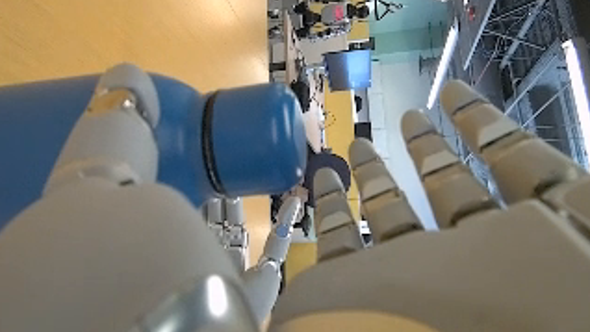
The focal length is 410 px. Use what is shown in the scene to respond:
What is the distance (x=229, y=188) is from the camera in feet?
0.554

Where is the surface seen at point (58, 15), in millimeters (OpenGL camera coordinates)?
(-227, 133, -383)

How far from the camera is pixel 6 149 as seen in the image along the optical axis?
166mm

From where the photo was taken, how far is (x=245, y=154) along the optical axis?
16.1 cm

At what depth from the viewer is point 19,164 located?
0.166 m

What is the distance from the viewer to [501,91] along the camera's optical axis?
5710mm

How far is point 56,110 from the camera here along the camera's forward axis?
16.9 centimetres

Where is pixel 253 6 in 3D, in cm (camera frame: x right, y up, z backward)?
(-11.6, 41.0, -111.2)

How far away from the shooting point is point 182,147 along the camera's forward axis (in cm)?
16.0

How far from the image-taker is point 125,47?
49.4 cm

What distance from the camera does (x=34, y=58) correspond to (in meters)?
0.354

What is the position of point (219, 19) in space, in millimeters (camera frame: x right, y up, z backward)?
(-158, 284, -840)
